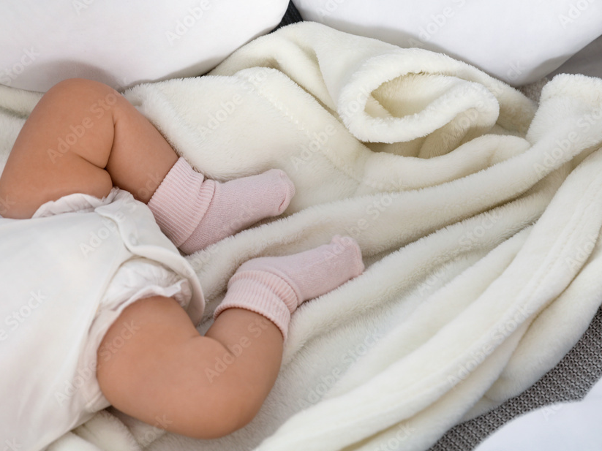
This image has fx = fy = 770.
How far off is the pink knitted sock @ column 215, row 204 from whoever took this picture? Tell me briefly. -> Depth: 46.0 cm.
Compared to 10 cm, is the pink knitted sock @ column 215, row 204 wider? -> No.
